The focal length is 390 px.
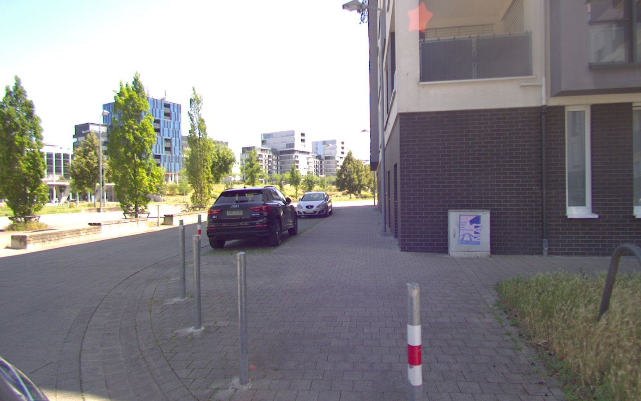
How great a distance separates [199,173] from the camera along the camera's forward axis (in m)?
25.8

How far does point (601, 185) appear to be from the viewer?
7665mm

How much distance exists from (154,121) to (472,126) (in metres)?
16.5

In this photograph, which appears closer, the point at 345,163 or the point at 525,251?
the point at 525,251

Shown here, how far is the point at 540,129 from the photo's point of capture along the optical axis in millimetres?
7842

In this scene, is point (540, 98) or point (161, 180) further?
point (161, 180)

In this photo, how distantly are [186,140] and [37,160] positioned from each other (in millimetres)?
8740

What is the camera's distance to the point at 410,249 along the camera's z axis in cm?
835

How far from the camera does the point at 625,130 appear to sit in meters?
7.58

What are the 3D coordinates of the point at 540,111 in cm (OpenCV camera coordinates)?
(457, -179, 789)

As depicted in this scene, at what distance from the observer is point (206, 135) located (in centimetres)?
2556

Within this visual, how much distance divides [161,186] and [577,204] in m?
17.4

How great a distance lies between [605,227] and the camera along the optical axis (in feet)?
25.1

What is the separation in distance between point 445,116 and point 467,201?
5.96 feet

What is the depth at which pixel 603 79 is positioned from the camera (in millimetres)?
7142

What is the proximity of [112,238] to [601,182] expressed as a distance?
1508 cm

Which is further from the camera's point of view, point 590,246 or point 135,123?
point 135,123

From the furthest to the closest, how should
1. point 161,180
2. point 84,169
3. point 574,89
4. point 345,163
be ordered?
point 345,163 > point 84,169 > point 161,180 > point 574,89

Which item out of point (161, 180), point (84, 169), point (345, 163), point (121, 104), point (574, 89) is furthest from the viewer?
point (345, 163)

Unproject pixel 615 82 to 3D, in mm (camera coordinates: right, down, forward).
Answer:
(5518, -2139, 7069)

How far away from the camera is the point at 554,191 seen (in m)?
7.78

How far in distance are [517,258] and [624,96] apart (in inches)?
148

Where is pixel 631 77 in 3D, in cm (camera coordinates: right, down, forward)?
(582, -223, 705)
